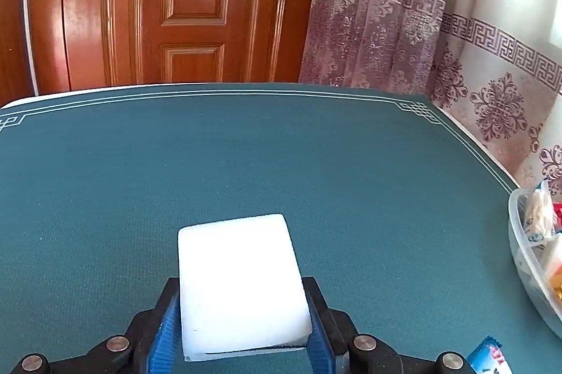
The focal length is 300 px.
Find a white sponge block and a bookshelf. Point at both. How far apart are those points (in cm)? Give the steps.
White sponge block: pixel (243, 301), depth ≈ 10.4 cm
Bookshelf: pixel (8, 52), depth ≈ 54.5 cm
Difference in the image plane ≈ 76.9 cm
Depth difference = 54.5 - 10.4 = 44.1 cm
Straight-line distance = sqrt(difference in the image plane^2 + depth difference^2) = sqrt(76.9^2 + 44.1^2) = 88.6 cm
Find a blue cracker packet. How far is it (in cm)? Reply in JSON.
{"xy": [478, 358], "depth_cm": 10.2}
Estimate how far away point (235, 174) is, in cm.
26.2
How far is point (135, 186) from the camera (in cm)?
24.0
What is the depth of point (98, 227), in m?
0.204
